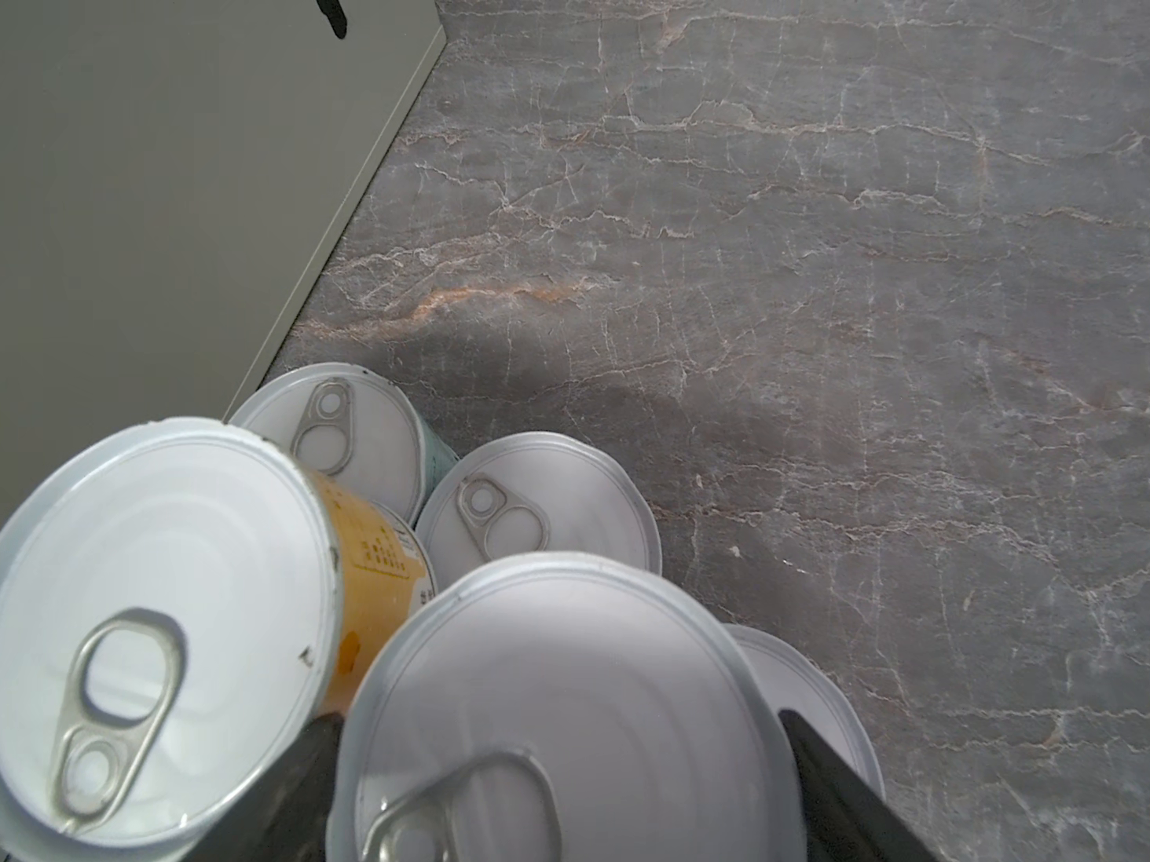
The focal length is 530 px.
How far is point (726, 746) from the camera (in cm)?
8.2
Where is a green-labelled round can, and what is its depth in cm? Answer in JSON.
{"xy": [568, 773], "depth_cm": 8.3}
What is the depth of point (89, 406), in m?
0.183
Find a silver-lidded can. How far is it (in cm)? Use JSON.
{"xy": [332, 414], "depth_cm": 17.7}
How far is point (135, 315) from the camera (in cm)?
18.8
